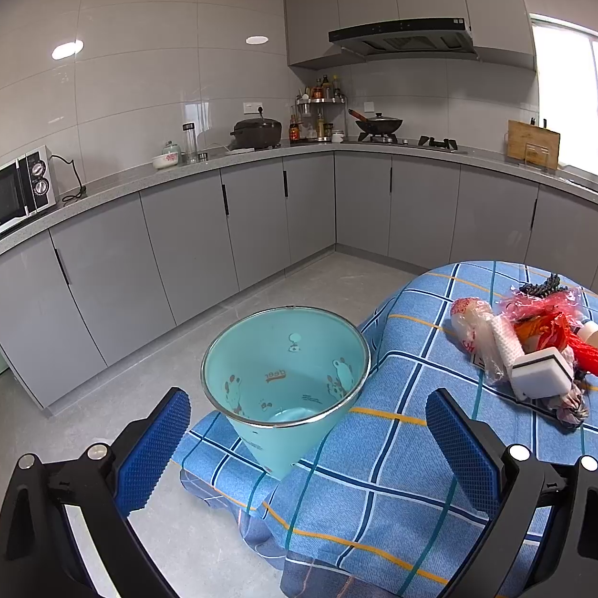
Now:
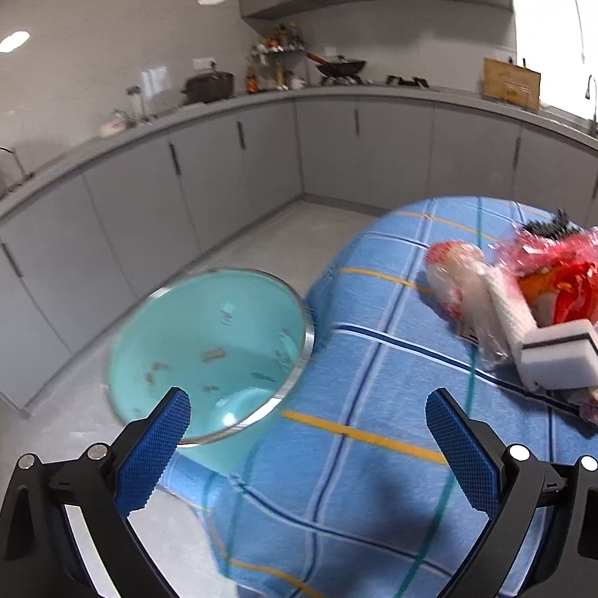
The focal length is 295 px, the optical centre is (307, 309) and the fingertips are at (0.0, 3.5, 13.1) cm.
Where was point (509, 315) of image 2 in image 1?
[505, 347]
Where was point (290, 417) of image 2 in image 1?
[357, 411]
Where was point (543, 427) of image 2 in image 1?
[529, 423]
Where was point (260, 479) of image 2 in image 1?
[331, 457]
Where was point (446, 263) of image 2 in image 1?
[465, 314]
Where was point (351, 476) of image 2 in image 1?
[401, 446]
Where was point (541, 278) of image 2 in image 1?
[531, 325]
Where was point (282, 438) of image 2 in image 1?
[350, 426]
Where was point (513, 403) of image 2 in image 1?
[507, 406]
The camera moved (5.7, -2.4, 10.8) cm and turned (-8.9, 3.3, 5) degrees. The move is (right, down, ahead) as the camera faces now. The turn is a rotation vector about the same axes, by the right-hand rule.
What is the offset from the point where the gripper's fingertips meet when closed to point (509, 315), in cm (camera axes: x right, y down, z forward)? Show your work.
Same point in image 1: (505, 347)
Lens distortion: too large to triangulate
Estimated depth ~ 18.0 cm
Right of the camera ~ 14.8 cm
Down from the camera ~ 0.4 cm
From the fingertips = (right, down, depth) - fingertips = (14.8, 0.4, 18.0) - (0.0, 3.5, 13.1) = (14.8, -3.1, 4.9) cm
Between the fingers? no
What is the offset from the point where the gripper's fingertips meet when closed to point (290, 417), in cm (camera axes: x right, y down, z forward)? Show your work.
Same point in image 1: (357, 411)
Lens distortion: small
Corrected for the turn = (357, 411) rotated by (8.9, -3.3, -5) degrees = (344, 358)
Disparity in y = 358 - 417 = -59 px
Pixels from centre = 358 - 309 = 49 px
Depth = (focal length * move down - pixels from centre * move ahead) / disparity = (295 * (-2.4) - 49 * 10.8) / (-59) = (-708 - 529.2) / (-59) = -1237.2 / (-59) = 21.0 cm
Right of the camera ~ -1.2 cm
Down from the camera ~ 8.1 cm
From the fingertips = (right, down, depth) - fingertips = (-1.2, 8.1, 21.0) - (0.0, 3.5, 13.1) = (-1.2, 4.6, 7.9) cm
Between the fingers? no
